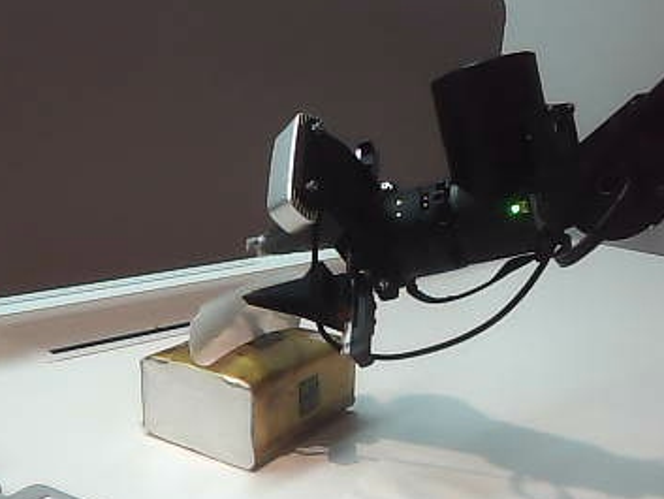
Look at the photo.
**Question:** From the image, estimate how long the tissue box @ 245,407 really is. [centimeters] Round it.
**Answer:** 16 centimeters

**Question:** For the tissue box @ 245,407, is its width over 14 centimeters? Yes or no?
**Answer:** No

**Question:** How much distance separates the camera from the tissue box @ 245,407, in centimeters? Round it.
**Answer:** 55 centimeters

